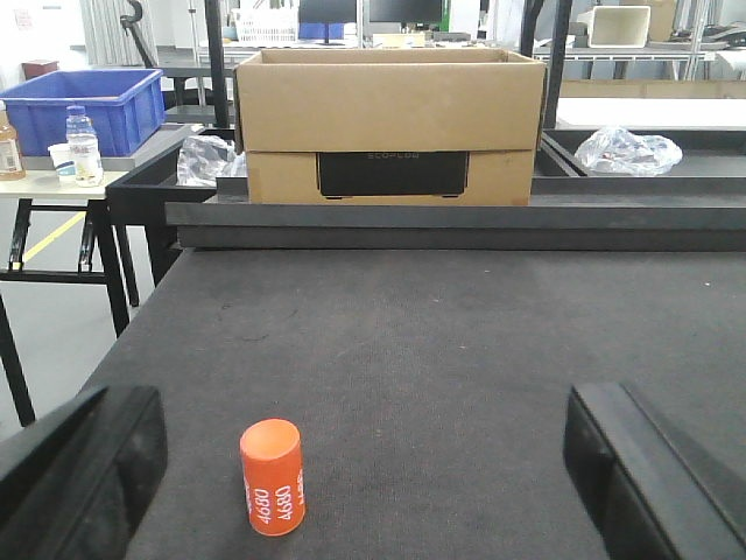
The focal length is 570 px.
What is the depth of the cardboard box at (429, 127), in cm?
87.1
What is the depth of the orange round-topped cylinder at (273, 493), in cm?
44.2
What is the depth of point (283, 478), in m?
0.439
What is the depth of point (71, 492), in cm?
8.0
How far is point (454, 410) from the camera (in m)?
0.594
